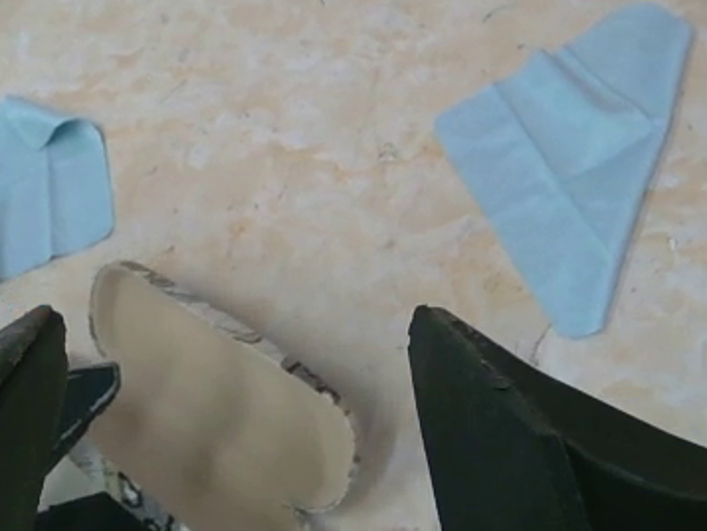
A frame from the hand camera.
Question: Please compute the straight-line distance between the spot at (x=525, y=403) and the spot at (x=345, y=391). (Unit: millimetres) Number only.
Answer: 269

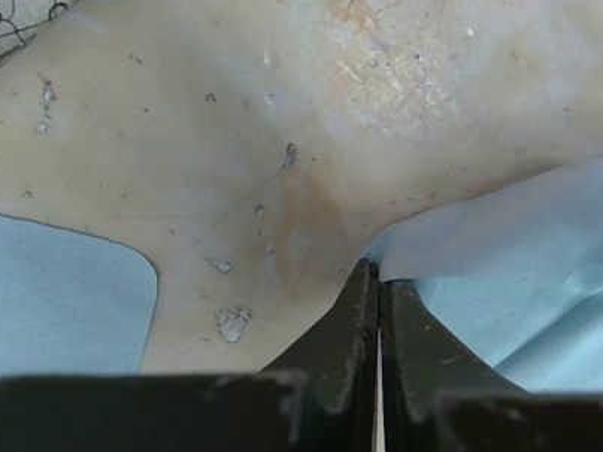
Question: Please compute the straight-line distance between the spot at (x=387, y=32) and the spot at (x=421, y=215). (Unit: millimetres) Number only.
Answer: 48

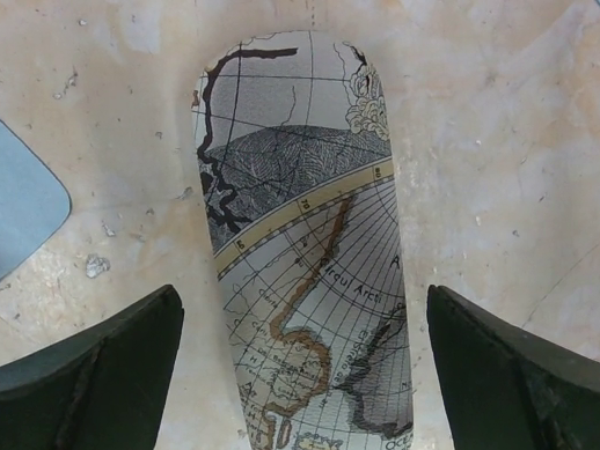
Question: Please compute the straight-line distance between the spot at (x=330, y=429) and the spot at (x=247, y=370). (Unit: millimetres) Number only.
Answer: 34

